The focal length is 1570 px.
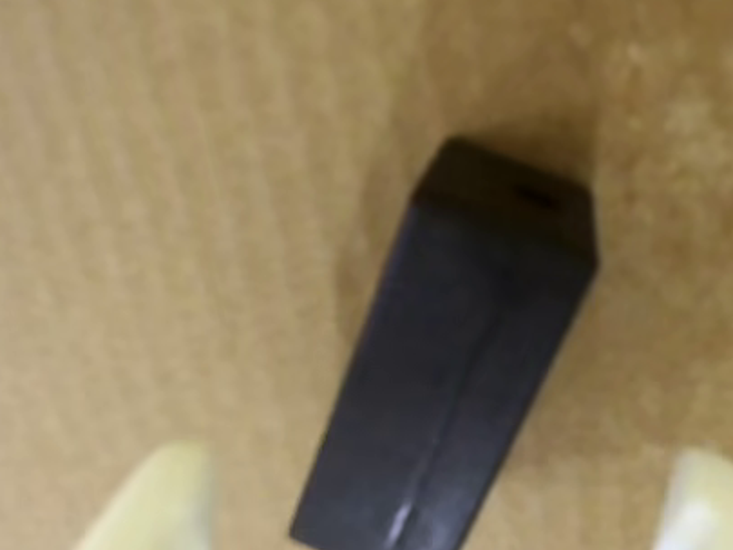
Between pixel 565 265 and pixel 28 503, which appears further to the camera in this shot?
pixel 28 503

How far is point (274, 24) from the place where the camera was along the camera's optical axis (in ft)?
0.436

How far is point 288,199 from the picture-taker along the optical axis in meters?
0.137

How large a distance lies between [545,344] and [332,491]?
0.022m

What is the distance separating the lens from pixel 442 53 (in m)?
0.132

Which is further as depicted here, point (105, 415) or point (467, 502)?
point (105, 415)

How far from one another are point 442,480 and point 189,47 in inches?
1.70

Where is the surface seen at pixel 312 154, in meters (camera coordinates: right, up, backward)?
(-0.005, 0.011, -0.135)

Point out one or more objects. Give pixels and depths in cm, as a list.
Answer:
- block (449, 360): 12.2 cm

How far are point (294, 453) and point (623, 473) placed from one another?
31 millimetres

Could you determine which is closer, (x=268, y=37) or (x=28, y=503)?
(x=268, y=37)

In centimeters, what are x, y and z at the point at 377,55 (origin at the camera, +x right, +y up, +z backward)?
(0.1, 1.9, -13.3)

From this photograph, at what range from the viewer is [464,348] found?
12.2 cm

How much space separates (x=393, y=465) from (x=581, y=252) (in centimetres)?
2.4

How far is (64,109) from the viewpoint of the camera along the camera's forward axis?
0.451ft

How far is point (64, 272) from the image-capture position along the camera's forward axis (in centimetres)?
14.3

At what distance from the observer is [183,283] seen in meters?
0.141

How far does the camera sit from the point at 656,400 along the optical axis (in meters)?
0.139
